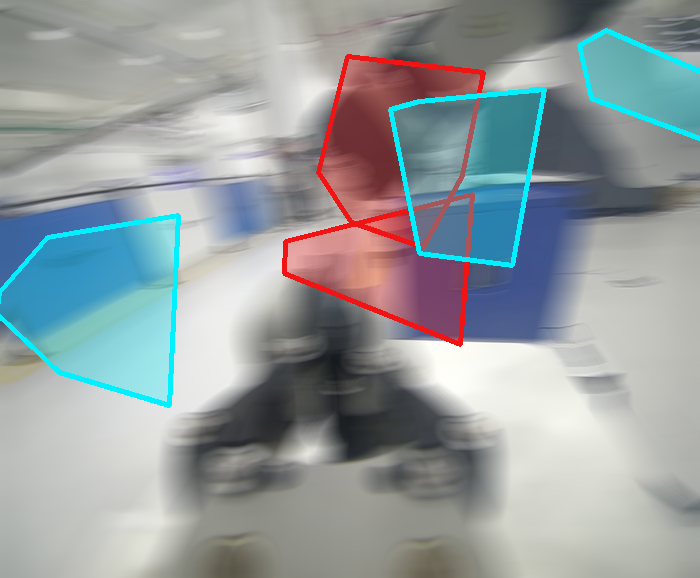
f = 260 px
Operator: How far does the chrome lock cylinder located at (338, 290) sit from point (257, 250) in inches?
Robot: 171.2 inches.
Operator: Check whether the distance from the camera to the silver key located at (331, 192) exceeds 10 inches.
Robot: Nope.
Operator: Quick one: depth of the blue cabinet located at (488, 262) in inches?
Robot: 38.7 inches.
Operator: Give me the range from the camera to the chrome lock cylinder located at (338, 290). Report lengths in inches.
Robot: 4.7 inches.
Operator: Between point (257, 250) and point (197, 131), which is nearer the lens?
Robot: Point (257, 250).
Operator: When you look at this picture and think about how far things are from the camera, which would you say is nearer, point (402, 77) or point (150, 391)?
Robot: Point (402, 77).
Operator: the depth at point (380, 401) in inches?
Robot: 3.3 inches.
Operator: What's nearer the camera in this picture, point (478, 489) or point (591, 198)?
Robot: Point (478, 489).
